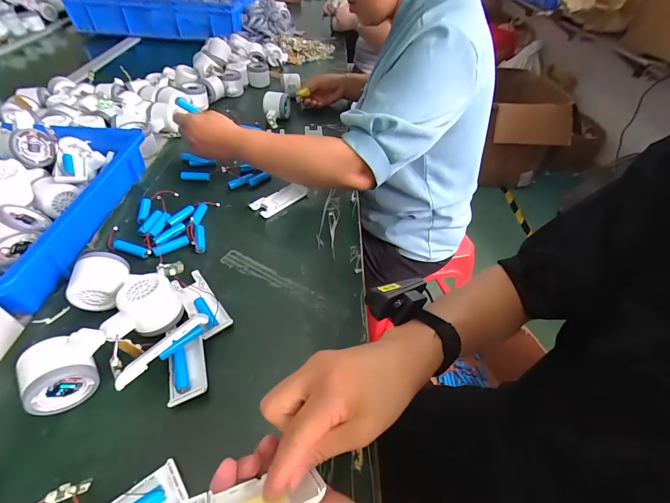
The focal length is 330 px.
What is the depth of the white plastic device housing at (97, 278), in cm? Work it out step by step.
Endpoints: (109, 252), (85, 310)
Real size ≈ 7.7 cm
Size in pixels = √((109 − 85)² + (310 − 252)²) = 63 px
Distance from the camera = focal length × real size / size in pixels = 330 × 7.7 / 63 = 40.3 cm
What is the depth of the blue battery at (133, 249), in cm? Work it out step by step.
Endpoints: (112, 243), (149, 254)
Real size ≈ 5.5 cm
Size in pixels = √((149 − 112)² + (254 − 243)²) = 39 px
Distance from the camera = focal length × real size / size in pixels = 330 × 5.5 / 39 = 46.5 cm
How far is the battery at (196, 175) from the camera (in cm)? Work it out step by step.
Endpoints: (179, 175), (210, 177)
Real size ≈ 5.5 cm
Size in pixels = √((210 − 179)² + (177 − 175)²) = 31 px
Distance from the camera = focal length × real size / size in pixels = 330 × 5.5 / 31 = 58.5 cm
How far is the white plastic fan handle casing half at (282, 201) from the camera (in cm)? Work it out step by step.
Endpoints: (254, 210), (303, 186)
Real size ≈ 9.6 cm
Size in pixels = √((303 − 254)² + (210 − 186)²) = 55 px
Distance from the camera = focal length × real size / size in pixels = 330 × 9.6 / 55 = 57.6 cm
